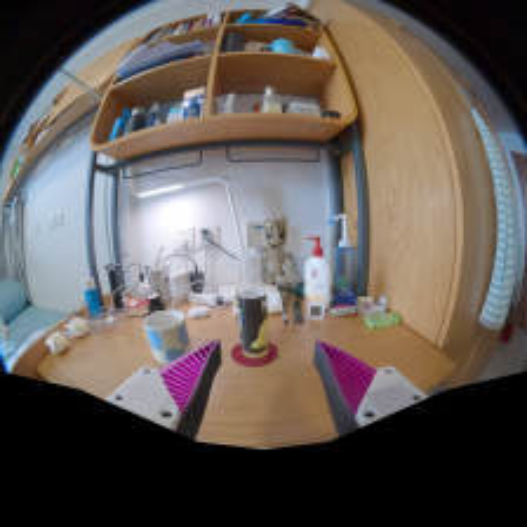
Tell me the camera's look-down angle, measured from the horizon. 11 deg
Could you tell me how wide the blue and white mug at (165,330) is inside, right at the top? 7.7 centimetres
